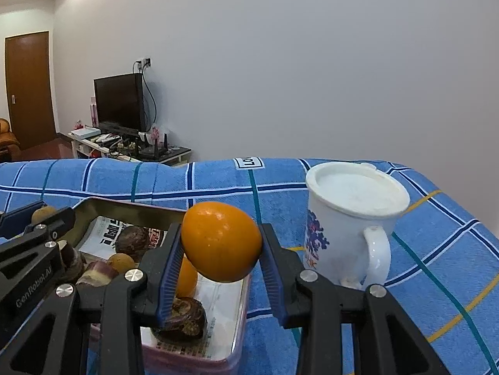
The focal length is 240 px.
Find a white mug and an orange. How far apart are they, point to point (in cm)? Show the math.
White mug: pixel (357, 203), depth ≈ 16.1 cm
Orange: pixel (221, 240), depth ≈ 9.7 cm
Gap in the image plane ≈ 10.6 cm
Depth gap = 16.1 - 9.7 = 6.4 cm
Straight-line distance = √(gap in the image plane² + depth gap²) = √(10.6² + 6.4²) = 12.4 cm
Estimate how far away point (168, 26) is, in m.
1.439
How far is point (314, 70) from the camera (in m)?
0.991
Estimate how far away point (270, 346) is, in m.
0.140
